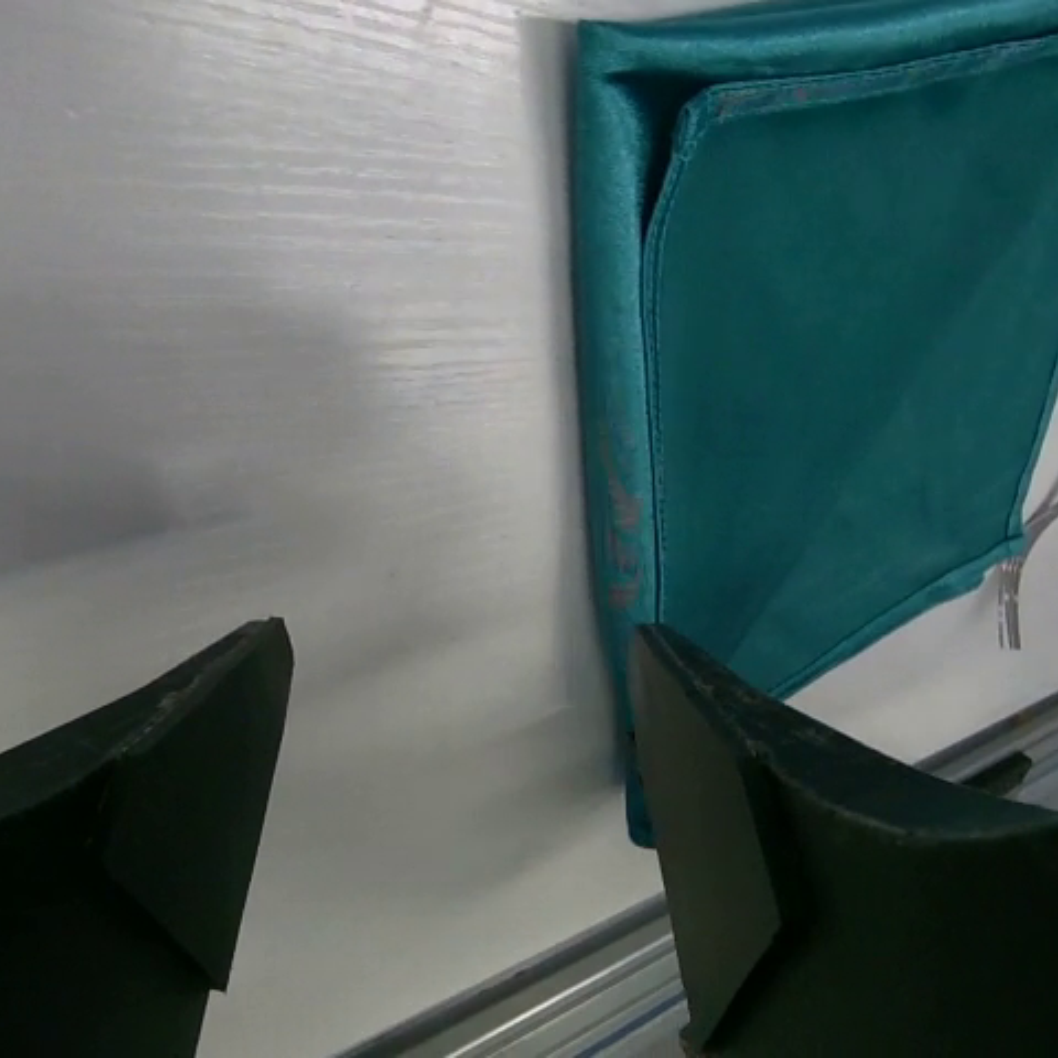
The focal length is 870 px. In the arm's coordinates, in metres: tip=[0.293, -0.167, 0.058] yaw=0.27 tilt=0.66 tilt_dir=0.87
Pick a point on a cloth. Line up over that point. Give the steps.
Cloth: pixel (845, 203)
Going straight down, the gripper lands at: (336, 516)
Error right in the picture: about 0.149 m
Error up in the picture: about 0.051 m
Picture right, in the arm's axes = (cos(yaw), sin(yaw)) = (cos(0.27), sin(0.27)) = (0.964, 0.267)
Picture up, in the arm's axes = (-sin(yaw), cos(yaw)) = (-0.267, 0.964)
Move = error right * picture right + error up * picture up = 0.149 * (0.964, 0.267) + 0.051 * (-0.267, 0.964) = (0.130, 0.089) m
New position = tip + move = (0.293, -0.167) + (0.130, 0.089) = (0.423, -0.078) m
Length of the move = sqrt(0.130^2 + 0.089^2) = 0.158 m
Lined up before the move (within 0.02 m)? 0.158 >= 0.02, so no
